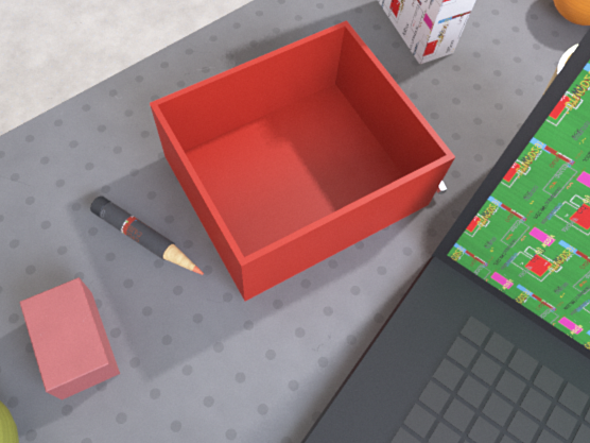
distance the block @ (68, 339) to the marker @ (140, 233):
0.09 m.
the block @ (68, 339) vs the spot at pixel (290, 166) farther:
The spot at pixel (290, 166).
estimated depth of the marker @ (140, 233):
0.44 m.
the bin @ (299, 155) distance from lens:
0.49 m.
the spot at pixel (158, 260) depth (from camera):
0.44 m.
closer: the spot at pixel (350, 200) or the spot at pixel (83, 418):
The spot at pixel (83, 418).
